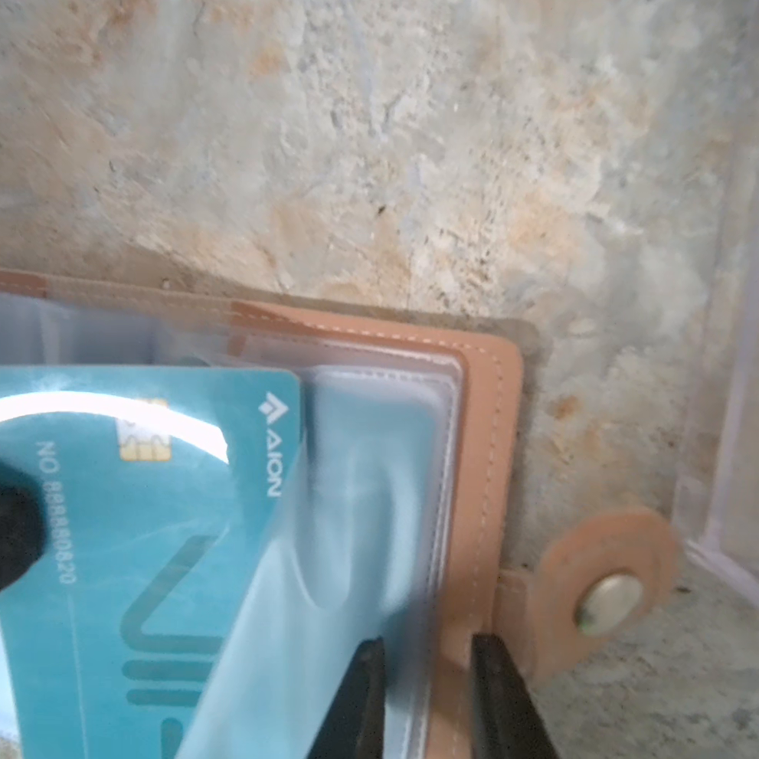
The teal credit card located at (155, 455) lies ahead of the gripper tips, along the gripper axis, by 0.6 inches.
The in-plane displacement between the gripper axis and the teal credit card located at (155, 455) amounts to 2.0 inches left and 1.3 inches up.
